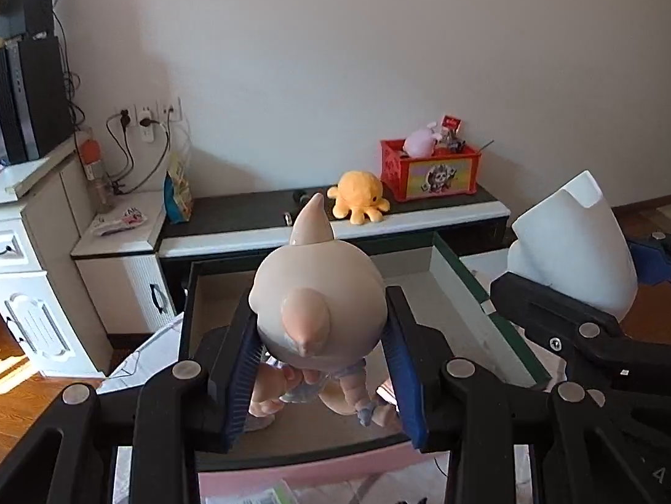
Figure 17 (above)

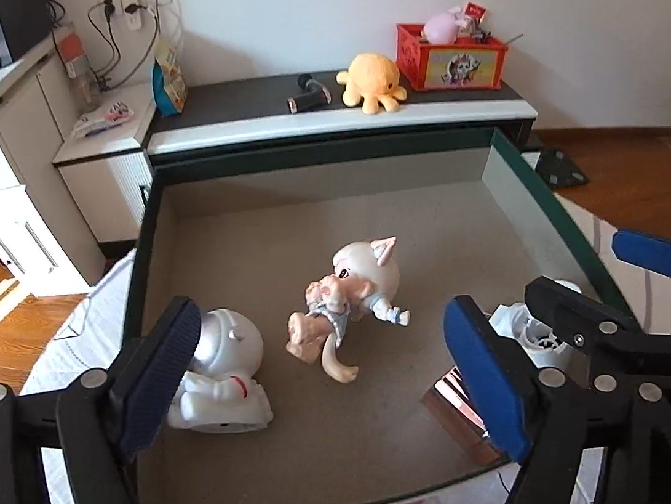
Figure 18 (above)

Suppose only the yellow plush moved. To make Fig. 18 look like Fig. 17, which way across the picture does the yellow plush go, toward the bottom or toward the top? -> toward the bottom
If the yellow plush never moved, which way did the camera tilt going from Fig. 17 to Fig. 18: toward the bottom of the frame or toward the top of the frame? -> toward the bottom of the frame
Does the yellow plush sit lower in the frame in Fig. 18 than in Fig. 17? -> no
